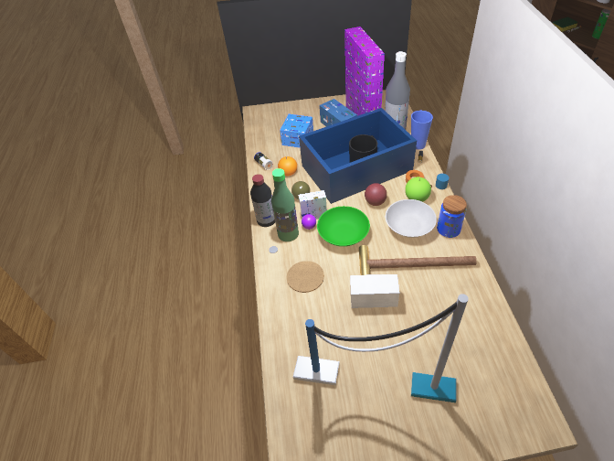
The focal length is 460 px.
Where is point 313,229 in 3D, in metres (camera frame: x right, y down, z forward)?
(0.021, -0.004, 1.313)

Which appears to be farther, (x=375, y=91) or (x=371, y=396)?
(x=375, y=91)

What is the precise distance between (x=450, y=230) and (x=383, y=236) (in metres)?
0.187

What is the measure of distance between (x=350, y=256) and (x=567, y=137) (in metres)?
0.673

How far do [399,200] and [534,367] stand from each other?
56.4 centimetres

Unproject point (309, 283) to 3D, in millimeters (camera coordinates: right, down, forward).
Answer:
(7, 136, 1186)

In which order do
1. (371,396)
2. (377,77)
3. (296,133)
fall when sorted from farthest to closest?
1. (296,133)
2. (377,77)
3. (371,396)

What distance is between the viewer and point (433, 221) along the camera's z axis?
4.124 ft

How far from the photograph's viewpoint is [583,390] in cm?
128.0

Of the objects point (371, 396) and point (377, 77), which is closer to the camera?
point (371, 396)

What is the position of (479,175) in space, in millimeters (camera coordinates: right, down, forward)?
(693, -223, 1785)

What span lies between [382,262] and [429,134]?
1779mm

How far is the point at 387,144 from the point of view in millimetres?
1508

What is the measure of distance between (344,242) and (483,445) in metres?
0.601

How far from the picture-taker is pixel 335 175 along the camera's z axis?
129.9cm

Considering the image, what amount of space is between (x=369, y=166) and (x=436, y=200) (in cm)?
22.7

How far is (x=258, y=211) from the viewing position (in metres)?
1.289

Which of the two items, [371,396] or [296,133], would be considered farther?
[296,133]

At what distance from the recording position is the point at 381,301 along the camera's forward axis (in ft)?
3.621

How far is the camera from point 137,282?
2167 millimetres

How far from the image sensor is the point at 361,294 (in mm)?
1084

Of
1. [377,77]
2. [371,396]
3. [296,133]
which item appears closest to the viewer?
[371,396]

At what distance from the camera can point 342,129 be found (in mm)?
1450
